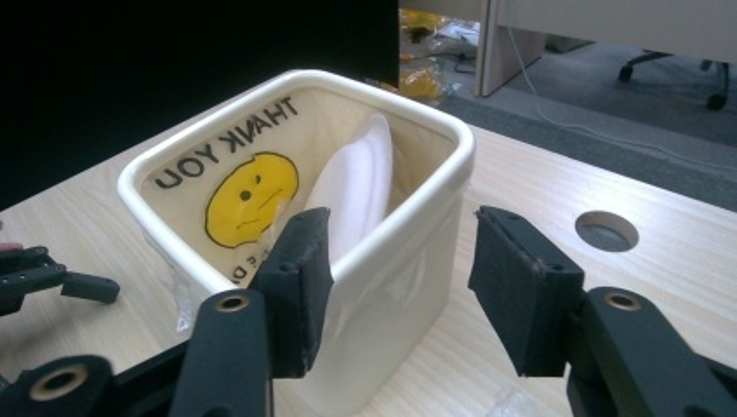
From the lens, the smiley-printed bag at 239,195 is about 279 mm away.
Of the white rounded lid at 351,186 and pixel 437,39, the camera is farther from pixel 437,39.
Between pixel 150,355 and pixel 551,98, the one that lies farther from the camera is pixel 551,98.
